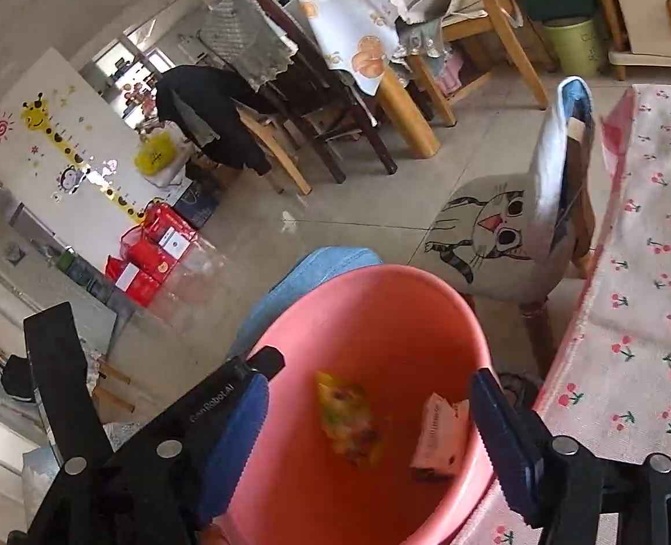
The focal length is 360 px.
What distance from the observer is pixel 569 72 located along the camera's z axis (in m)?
1.01

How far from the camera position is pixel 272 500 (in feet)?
0.73

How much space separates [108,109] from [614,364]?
3.49 m

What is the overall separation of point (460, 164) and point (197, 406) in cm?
122.3

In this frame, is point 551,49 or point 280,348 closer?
point 280,348

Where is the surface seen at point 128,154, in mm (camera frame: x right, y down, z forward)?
(-1814, -1021, 2594)

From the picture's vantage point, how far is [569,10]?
801 mm

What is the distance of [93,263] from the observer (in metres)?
2.43

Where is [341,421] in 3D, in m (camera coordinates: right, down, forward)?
(0.004, 0.128, 0.286)

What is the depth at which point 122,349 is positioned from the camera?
248.9 cm

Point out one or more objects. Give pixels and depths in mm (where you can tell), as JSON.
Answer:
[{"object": "snack bag", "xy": [350, 420], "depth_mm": 286}, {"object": "cat-face cushion", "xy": [491, 239], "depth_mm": 509}, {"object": "milk carton", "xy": [439, 438]}]

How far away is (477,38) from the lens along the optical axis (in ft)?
4.37

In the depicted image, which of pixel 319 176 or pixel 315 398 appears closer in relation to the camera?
pixel 315 398

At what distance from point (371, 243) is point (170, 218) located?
207.4cm

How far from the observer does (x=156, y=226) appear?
2560 mm

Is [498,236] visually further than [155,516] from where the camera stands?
Yes

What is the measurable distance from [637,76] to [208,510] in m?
1.51

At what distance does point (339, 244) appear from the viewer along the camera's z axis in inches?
53.07
